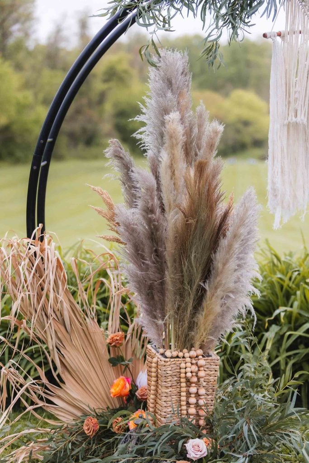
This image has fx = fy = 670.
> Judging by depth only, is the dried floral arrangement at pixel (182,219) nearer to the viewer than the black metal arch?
Yes
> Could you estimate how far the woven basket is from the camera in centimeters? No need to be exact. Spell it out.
Two hundred eighteen centimetres
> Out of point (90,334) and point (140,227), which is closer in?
Point (140,227)
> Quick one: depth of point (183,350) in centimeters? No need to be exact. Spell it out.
Two hundred eighteen centimetres
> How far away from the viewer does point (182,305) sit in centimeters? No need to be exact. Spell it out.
Two hundred seventeen centimetres
